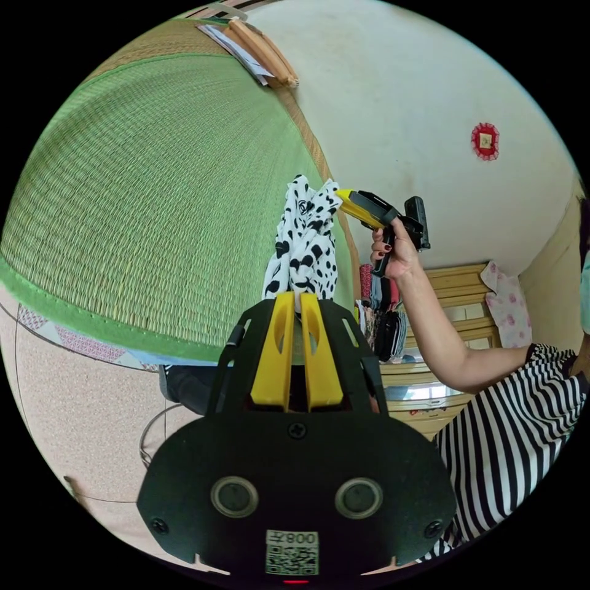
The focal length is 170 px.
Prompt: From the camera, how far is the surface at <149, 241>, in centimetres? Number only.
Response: 9.8

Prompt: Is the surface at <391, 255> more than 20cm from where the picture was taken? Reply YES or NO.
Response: YES

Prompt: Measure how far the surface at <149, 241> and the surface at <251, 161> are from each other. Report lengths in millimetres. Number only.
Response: 233

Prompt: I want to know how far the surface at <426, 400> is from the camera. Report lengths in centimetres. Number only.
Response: 129.4

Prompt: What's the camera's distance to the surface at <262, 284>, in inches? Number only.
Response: 9.2

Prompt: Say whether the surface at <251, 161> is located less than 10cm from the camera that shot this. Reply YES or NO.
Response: NO

